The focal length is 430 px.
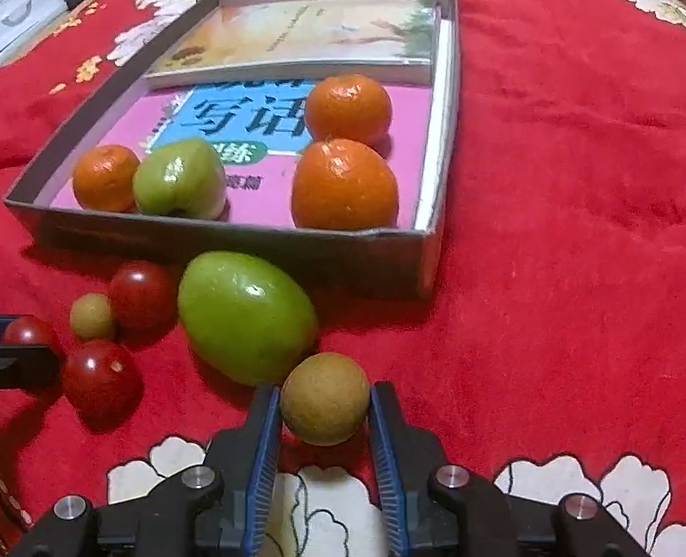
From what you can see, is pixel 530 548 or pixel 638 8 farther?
pixel 638 8

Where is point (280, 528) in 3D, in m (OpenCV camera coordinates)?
(-0.019, 0.078, 0.116)

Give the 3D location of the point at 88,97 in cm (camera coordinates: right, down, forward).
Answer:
(-16.8, -12.2, 23.1)

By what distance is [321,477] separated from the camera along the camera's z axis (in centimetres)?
12.5

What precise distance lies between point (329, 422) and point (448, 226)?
9.8 cm

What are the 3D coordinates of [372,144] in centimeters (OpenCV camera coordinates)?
(1.4, -6.3, 19.5)

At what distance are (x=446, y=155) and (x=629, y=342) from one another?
9.9 centimetres

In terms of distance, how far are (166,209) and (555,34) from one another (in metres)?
0.294

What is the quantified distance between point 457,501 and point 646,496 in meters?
0.086

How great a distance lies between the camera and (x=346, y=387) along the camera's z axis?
4.35 inches

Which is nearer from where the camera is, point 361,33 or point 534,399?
point 534,399

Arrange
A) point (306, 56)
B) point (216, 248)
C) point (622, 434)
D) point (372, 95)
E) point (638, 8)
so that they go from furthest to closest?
point (638, 8) → point (306, 56) → point (372, 95) → point (216, 248) → point (622, 434)

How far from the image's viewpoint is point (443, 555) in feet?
0.203

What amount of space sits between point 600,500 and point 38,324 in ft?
0.733

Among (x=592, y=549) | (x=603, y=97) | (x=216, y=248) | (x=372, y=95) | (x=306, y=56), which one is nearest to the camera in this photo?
(x=592, y=549)

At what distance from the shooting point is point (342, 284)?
16.0cm

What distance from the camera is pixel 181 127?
0.784ft

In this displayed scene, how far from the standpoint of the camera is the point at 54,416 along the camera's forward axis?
0.147 m

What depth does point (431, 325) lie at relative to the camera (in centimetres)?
14.9

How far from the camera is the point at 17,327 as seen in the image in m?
0.148

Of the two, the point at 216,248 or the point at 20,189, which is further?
the point at 20,189

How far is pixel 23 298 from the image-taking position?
0.180 meters

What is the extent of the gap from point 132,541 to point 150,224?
12.2 centimetres
